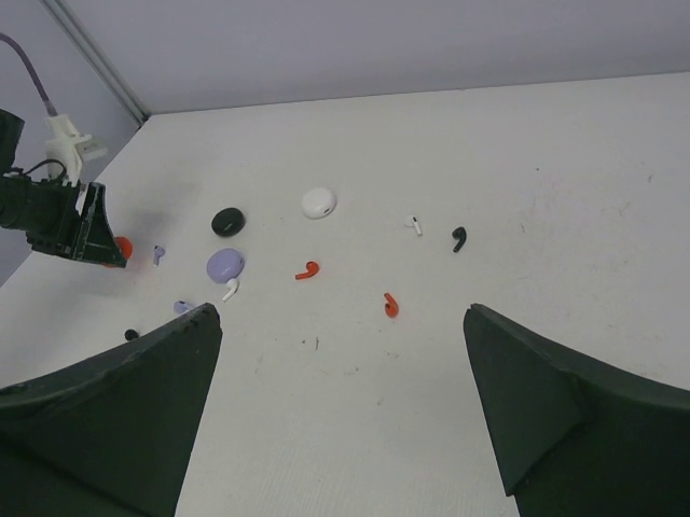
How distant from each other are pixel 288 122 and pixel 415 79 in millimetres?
233

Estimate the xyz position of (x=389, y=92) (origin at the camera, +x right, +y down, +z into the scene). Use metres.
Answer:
(0.076, -0.298, 0.734)

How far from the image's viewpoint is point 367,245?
0.524 m

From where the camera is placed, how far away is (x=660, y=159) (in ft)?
1.555

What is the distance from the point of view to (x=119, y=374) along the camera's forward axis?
0.083 meters

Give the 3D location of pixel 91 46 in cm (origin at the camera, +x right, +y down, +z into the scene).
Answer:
(-53.0, -44.5, 86.0)

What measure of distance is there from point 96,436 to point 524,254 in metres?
0.446

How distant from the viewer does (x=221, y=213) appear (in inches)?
24.28

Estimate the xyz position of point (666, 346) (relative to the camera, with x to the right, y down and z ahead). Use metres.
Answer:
(0.275, 0.073, 0.356)

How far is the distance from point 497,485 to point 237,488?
232 mm

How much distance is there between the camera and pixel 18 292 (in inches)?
26.81

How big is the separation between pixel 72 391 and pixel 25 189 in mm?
513

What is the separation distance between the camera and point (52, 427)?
6.4 cm

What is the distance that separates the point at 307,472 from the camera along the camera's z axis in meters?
0.381

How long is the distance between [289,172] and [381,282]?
274 millimetres

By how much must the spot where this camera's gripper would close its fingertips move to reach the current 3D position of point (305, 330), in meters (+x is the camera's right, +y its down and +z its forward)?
(-0.045, 0.060, 0.325)

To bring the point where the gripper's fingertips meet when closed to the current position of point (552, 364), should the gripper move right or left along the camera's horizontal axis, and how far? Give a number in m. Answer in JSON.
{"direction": "right", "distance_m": 0.045}

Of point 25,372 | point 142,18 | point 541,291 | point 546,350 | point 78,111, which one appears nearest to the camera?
point 546,350

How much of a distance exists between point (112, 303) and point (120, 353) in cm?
57.7

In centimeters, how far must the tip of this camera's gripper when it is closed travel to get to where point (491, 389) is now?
5.5

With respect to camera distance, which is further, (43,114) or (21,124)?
(43,114)

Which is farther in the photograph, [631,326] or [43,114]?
[43,114]

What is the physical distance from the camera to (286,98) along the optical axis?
0.816 metres

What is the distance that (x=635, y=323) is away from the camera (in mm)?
375

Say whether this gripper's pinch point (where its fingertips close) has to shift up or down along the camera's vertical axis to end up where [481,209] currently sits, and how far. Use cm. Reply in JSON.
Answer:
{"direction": "up", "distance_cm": 8.0}

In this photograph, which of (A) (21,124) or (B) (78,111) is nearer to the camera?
(A) (21,124)

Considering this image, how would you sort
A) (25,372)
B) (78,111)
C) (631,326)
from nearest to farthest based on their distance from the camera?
(631,326)
(25,372)
(78,111)
